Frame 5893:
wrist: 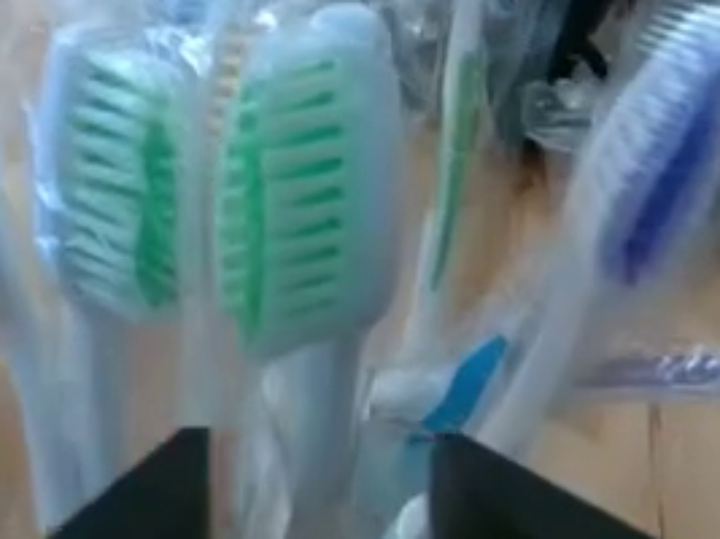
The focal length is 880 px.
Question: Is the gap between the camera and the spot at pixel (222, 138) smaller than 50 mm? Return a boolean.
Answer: False

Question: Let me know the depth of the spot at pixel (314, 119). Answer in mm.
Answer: Approx. 89 mm

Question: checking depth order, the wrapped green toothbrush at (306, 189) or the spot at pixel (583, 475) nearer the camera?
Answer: The wrapped green toothbrush at (306, 189)

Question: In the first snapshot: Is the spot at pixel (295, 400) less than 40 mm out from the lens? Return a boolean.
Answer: False

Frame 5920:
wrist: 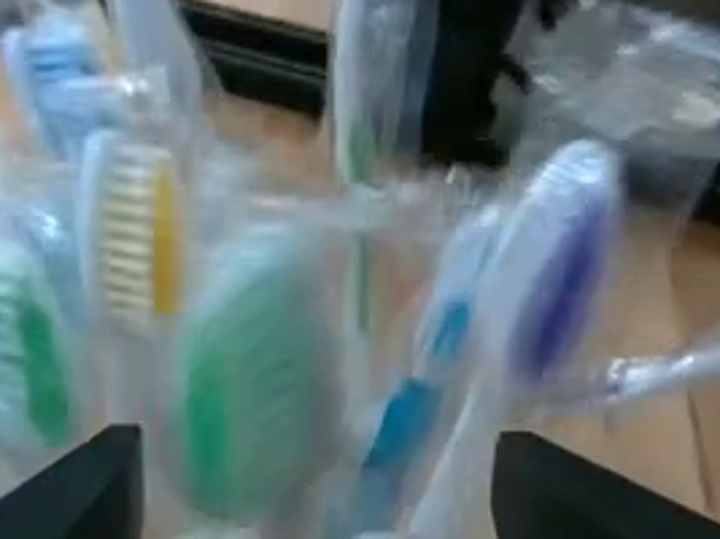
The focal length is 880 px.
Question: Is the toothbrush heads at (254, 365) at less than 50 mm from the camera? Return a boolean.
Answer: False

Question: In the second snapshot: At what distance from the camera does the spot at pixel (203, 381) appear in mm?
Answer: Approx. 126 mm

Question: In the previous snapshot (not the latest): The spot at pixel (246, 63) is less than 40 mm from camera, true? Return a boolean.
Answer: False

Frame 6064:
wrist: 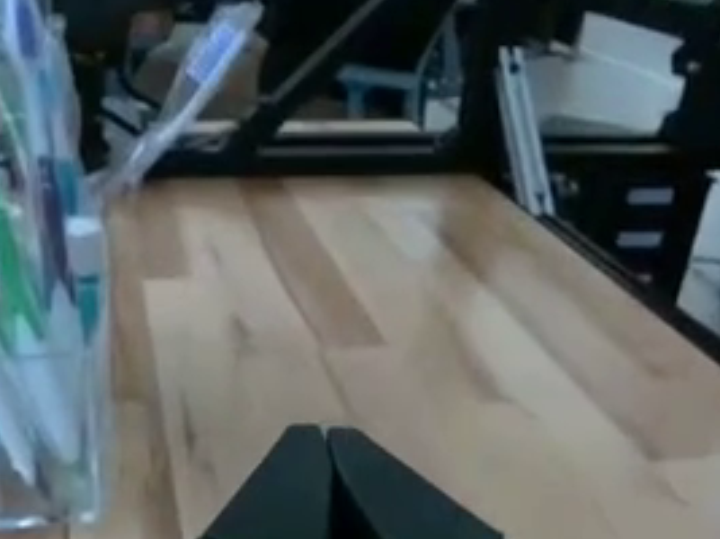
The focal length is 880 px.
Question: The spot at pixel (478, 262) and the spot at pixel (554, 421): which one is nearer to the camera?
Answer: The spot at pixel (554, 421)

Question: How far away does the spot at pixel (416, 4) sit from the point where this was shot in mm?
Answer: Approx. 759 mm

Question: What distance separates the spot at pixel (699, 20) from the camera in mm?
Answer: Approx. 865 mm

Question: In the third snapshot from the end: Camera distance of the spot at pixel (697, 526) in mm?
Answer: Approx. 324 mm

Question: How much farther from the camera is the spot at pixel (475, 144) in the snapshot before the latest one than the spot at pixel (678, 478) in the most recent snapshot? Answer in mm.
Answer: 88 mm

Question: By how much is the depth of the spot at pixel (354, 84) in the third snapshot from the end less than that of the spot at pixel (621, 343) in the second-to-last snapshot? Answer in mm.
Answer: 324 mm

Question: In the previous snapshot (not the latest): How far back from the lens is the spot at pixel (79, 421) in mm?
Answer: Approx. 117 mm

